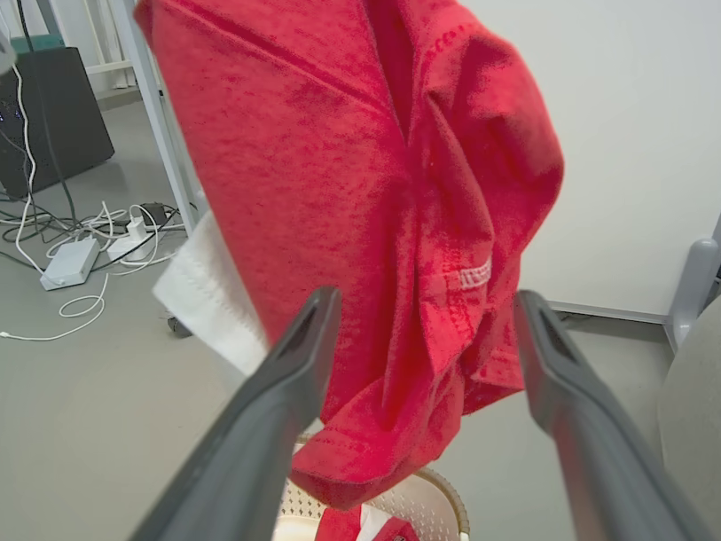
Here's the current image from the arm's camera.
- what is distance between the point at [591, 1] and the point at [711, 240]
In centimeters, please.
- Approximately 41.1 centimeters.
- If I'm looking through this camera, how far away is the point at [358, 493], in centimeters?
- Approximately 14.6 centimeters.
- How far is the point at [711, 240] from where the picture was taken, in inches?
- Approximately 24.0 inches.
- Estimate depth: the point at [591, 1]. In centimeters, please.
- Approximately 52.6 centimeters.
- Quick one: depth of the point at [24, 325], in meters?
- Approximately 1.049 meters.
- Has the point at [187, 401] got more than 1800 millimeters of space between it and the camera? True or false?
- False.
